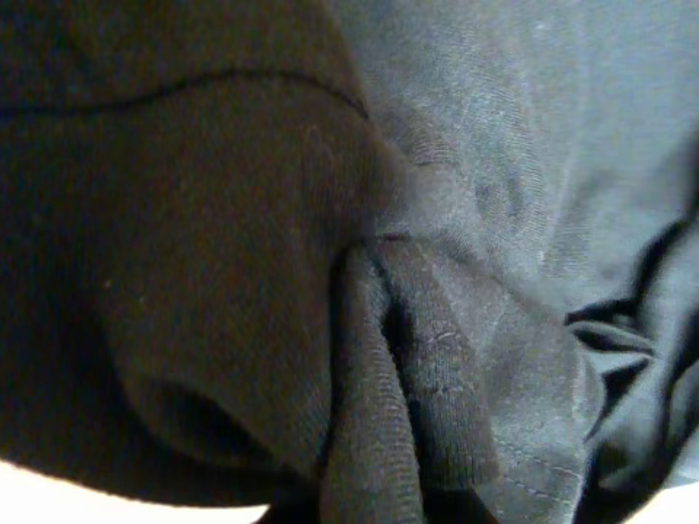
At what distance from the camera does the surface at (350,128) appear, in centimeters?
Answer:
11.3 cm.
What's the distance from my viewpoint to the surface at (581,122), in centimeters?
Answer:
16.6 cm.
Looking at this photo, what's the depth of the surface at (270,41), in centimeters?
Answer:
11.0 cm.
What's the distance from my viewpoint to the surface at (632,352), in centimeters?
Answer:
19.5 cm.
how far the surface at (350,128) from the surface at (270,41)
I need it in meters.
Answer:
0.026 m.
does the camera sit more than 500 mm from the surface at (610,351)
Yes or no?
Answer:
No.
